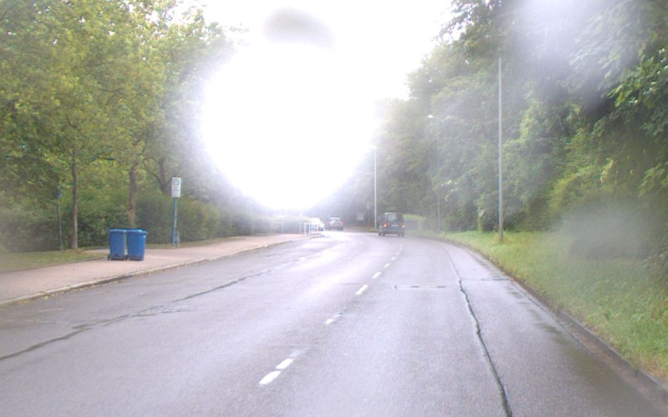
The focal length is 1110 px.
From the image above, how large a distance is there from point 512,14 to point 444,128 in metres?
53.4

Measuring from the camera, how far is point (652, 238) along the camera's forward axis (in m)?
20.9

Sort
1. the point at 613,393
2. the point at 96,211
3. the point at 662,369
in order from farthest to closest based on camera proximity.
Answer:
1. the point at 96,211
2. the point at 662,369
3. the point at 613,393

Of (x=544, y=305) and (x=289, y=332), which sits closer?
(x=289, y=332)

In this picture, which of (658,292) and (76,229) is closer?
(658,292)

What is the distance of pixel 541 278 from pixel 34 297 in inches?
412

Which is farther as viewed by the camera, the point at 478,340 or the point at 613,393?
the point at 478,340

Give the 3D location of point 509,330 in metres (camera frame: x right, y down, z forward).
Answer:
(2.32, 1.54, 14.53)

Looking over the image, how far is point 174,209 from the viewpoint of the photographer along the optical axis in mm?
61881

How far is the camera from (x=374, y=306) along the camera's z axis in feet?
60.6

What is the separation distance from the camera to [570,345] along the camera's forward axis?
1298 centimetres

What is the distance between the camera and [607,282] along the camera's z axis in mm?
17679

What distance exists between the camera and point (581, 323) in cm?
1529

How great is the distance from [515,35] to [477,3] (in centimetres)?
218

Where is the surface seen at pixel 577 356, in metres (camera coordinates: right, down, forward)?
(2.60, 1.52, 11.70)

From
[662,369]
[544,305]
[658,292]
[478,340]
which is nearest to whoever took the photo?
[662,369]

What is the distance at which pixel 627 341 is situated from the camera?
11.6 metres

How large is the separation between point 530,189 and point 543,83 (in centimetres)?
4047

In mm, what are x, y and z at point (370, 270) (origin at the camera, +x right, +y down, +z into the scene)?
(978, 1560, 29569)

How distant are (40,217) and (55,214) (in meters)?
0.62

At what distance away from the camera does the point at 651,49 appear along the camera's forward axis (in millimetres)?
12976

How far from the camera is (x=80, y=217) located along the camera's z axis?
5297cm

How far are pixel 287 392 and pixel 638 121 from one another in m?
11.6
